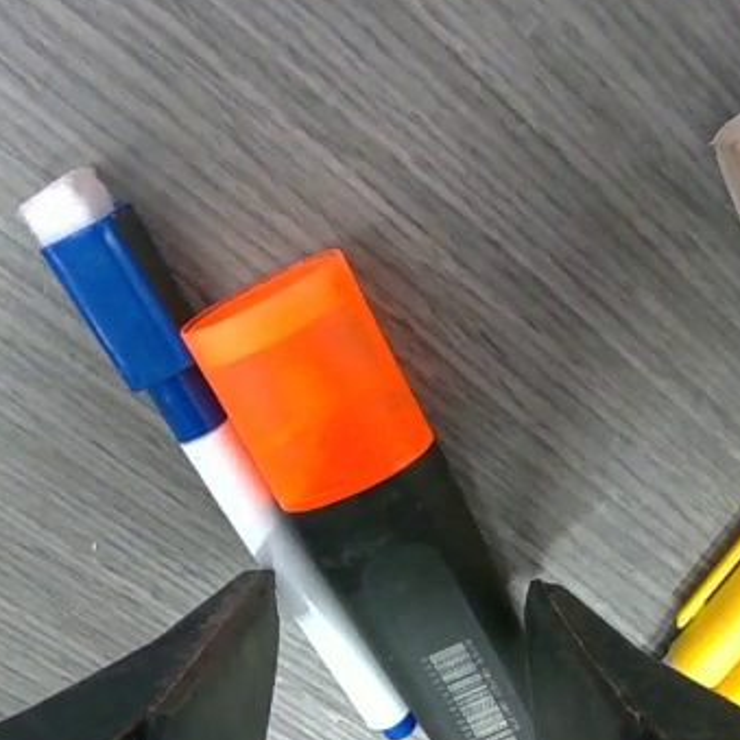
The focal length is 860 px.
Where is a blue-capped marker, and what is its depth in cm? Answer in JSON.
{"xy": [97, 247], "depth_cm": 11.8}
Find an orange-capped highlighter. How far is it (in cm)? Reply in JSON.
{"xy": [295, 361], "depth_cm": 11.8}
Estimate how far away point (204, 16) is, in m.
0.114
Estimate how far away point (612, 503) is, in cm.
15.1
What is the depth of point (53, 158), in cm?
12.2
